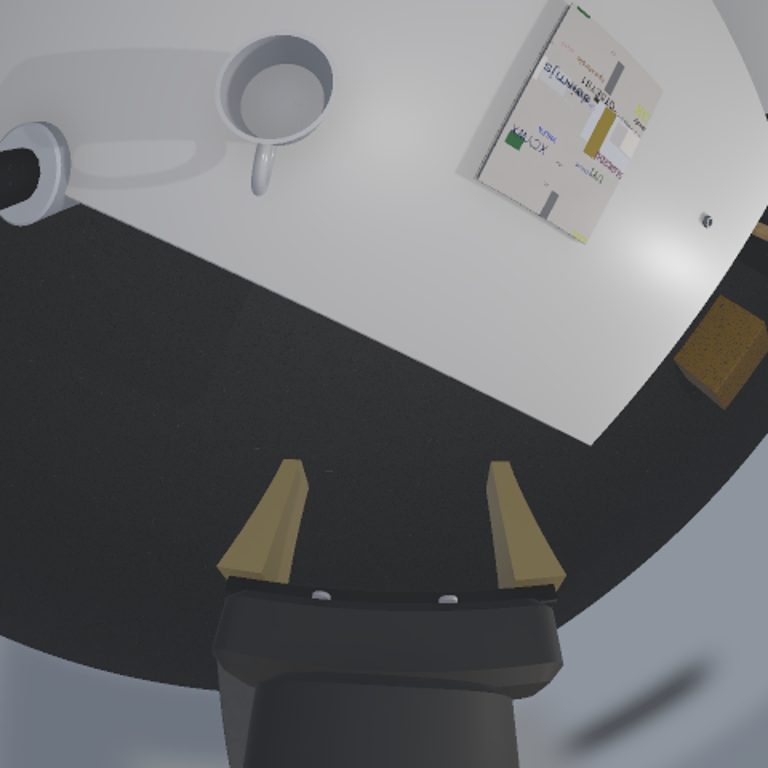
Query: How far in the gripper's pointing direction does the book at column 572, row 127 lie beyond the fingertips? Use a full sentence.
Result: The remaining forward travel before the fingers are even with the book at column 572, row 127 is 28.0cm.
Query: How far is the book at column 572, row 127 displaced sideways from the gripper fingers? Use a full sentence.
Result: The TCP must translate sideways to align with the book at column 572, row 127, by 15.3cm right.
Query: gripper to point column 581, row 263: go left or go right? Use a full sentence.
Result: Relative to the gripper, point column 581, row 263 is on the right.
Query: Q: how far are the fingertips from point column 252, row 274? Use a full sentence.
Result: The Euclidean distance from the gripper fingertips to point column 252, row 274 is 24.8cm.
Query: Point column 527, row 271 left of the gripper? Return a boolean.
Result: False
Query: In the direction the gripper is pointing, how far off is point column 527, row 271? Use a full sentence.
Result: Only counting the approach direction, point column 527, row 271 is forward of the fingertip plane by 28.5cm.
